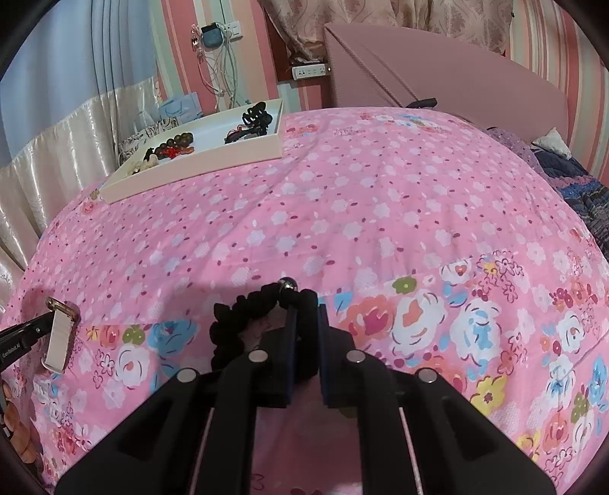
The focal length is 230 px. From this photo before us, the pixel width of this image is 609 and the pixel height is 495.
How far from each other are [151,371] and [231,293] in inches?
3.22

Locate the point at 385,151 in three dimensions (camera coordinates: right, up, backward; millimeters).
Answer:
(96, 118, -253)

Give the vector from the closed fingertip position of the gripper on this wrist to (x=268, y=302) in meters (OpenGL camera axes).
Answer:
(-0.022, 0.007, -0.001)

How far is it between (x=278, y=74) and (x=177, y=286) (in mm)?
1045

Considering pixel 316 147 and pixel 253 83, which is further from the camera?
pixel 253 83

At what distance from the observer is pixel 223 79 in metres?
0.815

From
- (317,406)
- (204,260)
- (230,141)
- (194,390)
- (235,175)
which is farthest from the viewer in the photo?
(230,141)

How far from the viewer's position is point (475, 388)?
0.272 ft

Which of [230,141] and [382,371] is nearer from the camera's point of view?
[382,371]

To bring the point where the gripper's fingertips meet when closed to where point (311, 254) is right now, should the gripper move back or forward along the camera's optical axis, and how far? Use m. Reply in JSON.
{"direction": "forward", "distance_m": 0.039}

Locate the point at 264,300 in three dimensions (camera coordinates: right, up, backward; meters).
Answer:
(-0.023, -0.029, -0.130)

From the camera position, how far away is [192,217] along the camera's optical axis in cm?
22.4

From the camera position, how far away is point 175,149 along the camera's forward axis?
373mm

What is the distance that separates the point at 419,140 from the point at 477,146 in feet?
0.373

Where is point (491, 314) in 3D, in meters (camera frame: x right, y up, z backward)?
(0.118, -0.041, -0.110)

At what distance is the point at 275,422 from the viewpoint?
0.303ft

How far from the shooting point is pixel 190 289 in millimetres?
158

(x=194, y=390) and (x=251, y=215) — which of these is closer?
(x=194, y=390)

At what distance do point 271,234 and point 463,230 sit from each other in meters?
0.158

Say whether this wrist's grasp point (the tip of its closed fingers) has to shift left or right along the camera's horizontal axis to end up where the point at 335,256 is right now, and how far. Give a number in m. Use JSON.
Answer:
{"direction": "right", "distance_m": 0.020}

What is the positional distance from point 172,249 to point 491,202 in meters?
0.313

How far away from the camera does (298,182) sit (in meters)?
0.231

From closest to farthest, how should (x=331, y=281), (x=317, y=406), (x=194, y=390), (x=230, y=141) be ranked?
(x=194, y=390) < (x=317, y=406) < (x=331, y=281) < (x=230, y=141)

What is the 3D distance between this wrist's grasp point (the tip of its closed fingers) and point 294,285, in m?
0.022

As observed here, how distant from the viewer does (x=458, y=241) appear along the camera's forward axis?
153mm

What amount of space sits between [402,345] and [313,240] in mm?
99

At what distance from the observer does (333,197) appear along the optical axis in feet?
0.682
